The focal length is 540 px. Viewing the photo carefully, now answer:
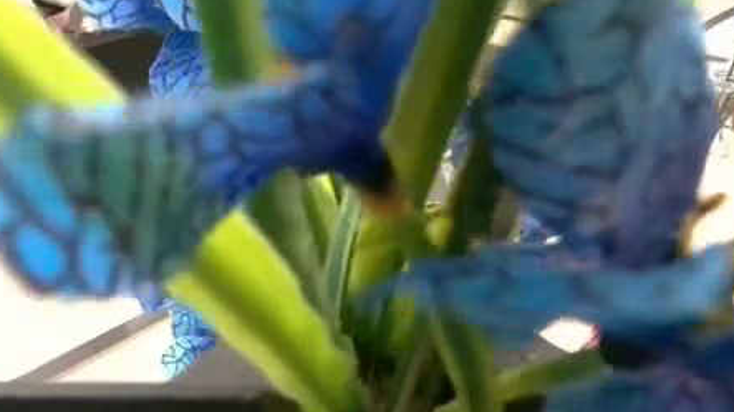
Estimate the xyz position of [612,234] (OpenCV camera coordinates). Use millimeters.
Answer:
(28, 3, 65)

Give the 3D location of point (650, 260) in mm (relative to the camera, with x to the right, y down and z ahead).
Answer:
(32, 6, 65)

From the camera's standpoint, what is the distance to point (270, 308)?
6.5 centimetres

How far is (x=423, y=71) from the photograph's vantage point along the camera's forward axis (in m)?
0.07

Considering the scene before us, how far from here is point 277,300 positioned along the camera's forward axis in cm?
6.6

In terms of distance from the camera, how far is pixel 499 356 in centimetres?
6.6

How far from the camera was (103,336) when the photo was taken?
62.58 inches

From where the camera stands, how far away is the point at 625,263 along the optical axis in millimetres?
65

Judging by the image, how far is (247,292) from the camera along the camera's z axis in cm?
6.3

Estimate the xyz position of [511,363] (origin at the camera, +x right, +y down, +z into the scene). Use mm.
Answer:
(16, 18, 65)

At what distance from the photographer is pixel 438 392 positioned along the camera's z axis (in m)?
0.08

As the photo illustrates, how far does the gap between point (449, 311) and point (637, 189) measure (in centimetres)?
2.5

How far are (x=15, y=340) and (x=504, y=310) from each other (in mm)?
1940

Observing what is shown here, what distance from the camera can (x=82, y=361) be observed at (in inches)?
59.79
